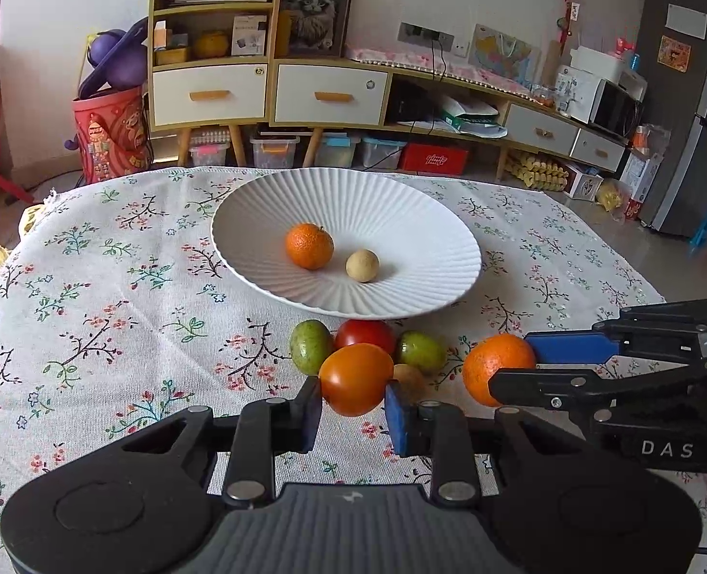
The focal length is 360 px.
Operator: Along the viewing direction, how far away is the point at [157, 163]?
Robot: Around 107.9 centimetres
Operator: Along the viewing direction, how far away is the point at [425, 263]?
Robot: Around 27.7 centimetres
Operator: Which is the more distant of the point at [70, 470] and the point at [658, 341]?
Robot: The point at [658, 341]
